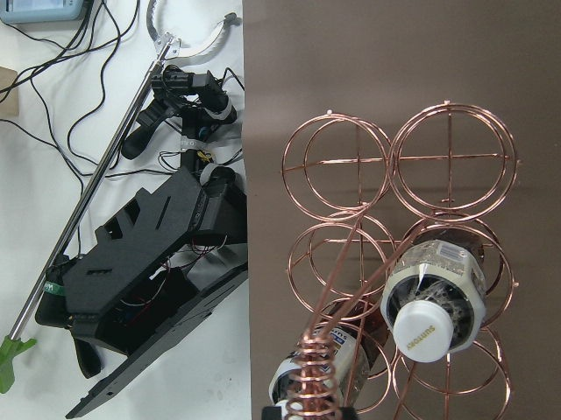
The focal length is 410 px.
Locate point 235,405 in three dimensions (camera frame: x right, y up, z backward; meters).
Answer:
(-0.073, -0.311, -0.654)

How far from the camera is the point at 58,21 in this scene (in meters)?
0.750

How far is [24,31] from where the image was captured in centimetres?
79.3

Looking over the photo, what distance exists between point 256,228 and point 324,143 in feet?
0.455

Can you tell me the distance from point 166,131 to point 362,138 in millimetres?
358

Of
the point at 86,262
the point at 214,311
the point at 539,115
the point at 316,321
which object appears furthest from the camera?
the point at 214,311

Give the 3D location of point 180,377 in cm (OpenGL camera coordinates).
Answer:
(-17.1, -28.0, -69.0)

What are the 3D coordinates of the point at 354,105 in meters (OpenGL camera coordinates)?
(0.086, 0.125, -0.476)

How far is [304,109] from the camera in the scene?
498 millimetres

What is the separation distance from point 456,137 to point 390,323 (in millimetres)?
245

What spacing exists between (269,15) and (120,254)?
36.5 cm

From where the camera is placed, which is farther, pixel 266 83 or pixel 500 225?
pixel 266 83

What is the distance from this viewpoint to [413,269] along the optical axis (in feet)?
0.937

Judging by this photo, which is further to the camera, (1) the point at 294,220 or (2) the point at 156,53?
(2) the point at 156,53

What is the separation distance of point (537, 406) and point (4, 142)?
982 millimetres

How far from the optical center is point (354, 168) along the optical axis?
479 mm

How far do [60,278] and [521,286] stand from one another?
2.155 feet

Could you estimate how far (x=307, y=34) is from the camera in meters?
0.494

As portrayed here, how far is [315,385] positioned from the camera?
0.213 metres

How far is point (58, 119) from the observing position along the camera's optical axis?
0.773m

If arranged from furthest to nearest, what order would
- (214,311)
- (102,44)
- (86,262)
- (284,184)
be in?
(102,44) → (214,311) → (86,262) → (284,184)

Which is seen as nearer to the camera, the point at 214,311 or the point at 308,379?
the point at 308,379

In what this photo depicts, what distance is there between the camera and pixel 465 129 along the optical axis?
0.435 metres
